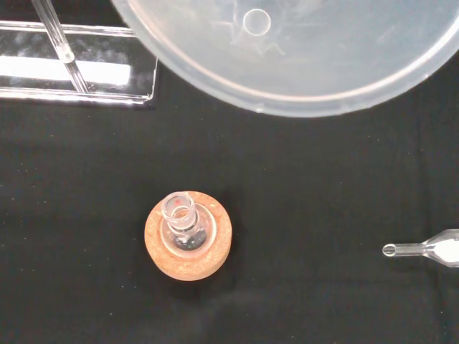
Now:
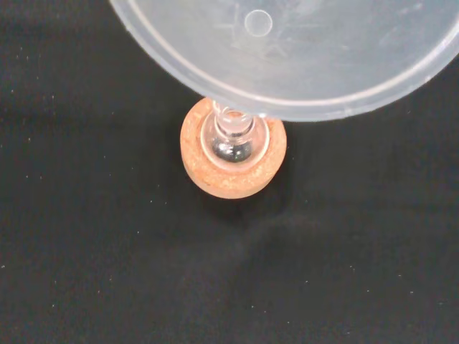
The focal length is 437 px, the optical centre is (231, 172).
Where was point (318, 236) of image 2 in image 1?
[264, 311]
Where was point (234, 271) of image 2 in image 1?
out of view
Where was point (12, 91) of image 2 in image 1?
[13, 199]
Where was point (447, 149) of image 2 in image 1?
[372, 230]
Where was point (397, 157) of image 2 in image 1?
[330, 238]
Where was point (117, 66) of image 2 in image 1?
[98, 174]
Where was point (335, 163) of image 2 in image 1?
[277, 246]
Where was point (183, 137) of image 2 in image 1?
[147, 231]
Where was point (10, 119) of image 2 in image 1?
[10, 222]
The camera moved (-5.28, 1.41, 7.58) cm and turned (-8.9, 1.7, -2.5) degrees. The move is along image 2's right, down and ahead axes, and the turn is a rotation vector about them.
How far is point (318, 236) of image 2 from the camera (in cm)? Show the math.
Match in image 1: (264, 311)
Lens distortion: small
With the camera's turn undone = (264, 311) rotated by (8.9, -1.7, 2.5) degrees = (246, 240)
Parallax in x = 246 - 318 = -72 px
Pixels from centre = 246 - 231 = 15 px
Depth = (focal length * move right - pixels from centre * move ahead) / parallax = (437 * (-5.28) - 15 * 7.58) / (-72) = (-2307.36 - 113.7) / (-72) = -2421.06 / (-72) = 33.6 cm
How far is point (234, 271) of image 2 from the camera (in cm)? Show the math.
Match in image 1: out of view, so can't triangulate
Depth by eye ~ 32.2 cm
